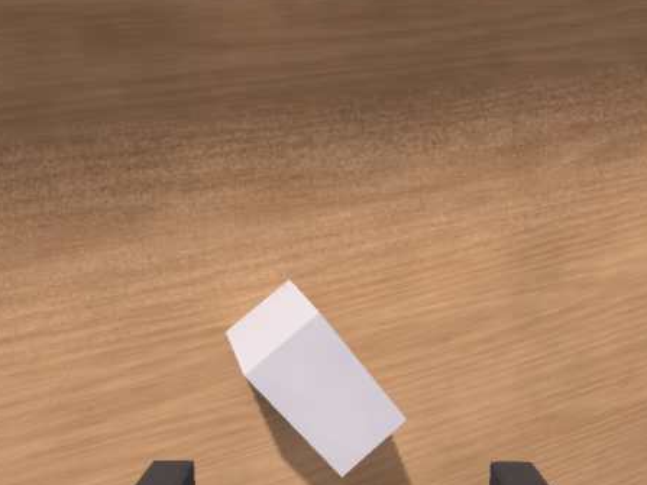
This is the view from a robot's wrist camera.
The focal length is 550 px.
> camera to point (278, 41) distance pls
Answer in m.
Depth: 0.176 meters.
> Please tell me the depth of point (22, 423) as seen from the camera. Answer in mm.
Around 177 millimeters.
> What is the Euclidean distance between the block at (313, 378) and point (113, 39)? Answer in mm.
I'd say 115 millimeters.
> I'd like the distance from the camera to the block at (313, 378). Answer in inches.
It's roughly 6.6 inches from the lens.
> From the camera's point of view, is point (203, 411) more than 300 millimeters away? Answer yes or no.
No
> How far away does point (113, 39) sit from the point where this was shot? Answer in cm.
That's 16.2 centimeters.
